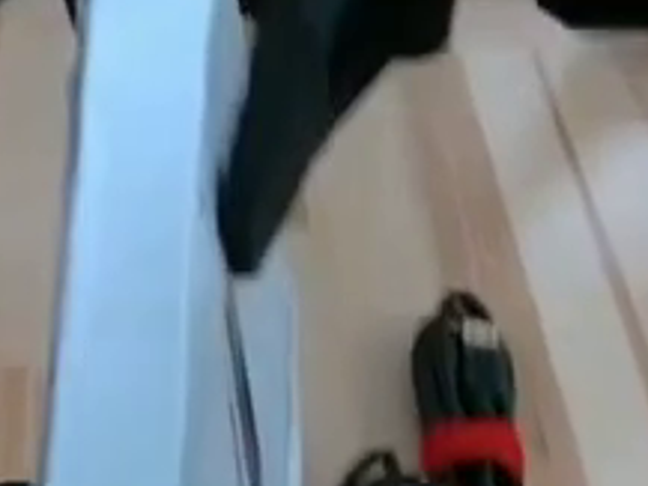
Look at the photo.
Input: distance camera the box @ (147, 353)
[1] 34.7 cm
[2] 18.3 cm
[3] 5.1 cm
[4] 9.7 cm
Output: 4
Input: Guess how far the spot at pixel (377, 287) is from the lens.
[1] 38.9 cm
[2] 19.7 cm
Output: 1
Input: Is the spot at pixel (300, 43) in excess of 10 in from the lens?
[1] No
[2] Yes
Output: 1
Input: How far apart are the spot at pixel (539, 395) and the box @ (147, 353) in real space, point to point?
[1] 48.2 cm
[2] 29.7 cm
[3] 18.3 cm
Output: 2
